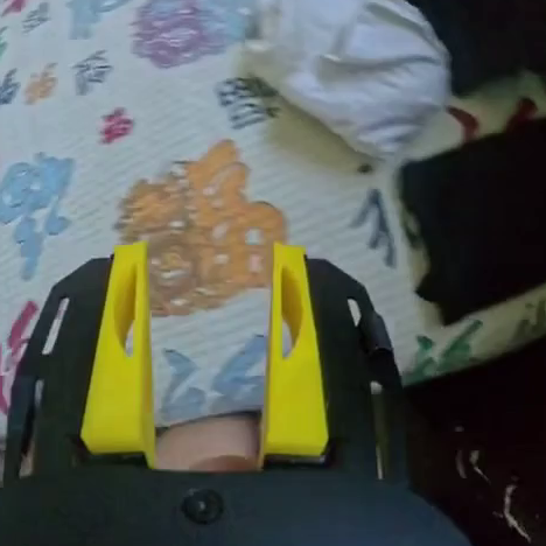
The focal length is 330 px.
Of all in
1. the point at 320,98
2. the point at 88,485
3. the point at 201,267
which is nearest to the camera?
the point at 88,485

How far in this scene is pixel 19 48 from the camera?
1.059 ft

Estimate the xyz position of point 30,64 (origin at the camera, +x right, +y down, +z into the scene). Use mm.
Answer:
(-331, -299, 318)

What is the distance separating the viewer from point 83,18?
31.2 centimetres

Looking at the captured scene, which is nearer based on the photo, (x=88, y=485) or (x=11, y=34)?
(x=88, y=485)

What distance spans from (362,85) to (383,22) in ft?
0.198

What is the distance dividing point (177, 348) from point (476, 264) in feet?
0.896

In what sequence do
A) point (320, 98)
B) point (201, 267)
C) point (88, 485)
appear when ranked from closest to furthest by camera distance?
point (88, 485) < point (320, 98) < point (201, 267)

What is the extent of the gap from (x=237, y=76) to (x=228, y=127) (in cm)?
6.0

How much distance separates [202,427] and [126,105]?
0.340 metres

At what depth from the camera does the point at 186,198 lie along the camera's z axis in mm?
288

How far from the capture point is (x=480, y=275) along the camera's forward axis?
25.9 cm

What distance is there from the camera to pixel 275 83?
26.5 centimetres

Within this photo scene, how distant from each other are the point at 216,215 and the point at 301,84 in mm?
133

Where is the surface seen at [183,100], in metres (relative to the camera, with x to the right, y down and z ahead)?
(-0.085, -0.174, 0.292)

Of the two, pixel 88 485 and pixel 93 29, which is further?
pixel 93 29

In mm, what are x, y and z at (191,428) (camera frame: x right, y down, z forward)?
(-72, 149, 285)

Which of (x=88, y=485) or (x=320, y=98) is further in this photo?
(x=320, y=98)

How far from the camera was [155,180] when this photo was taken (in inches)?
11.46

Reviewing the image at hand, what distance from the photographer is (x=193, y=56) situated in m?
0.294

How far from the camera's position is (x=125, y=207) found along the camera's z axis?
29.4cm

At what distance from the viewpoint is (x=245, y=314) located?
0.279m
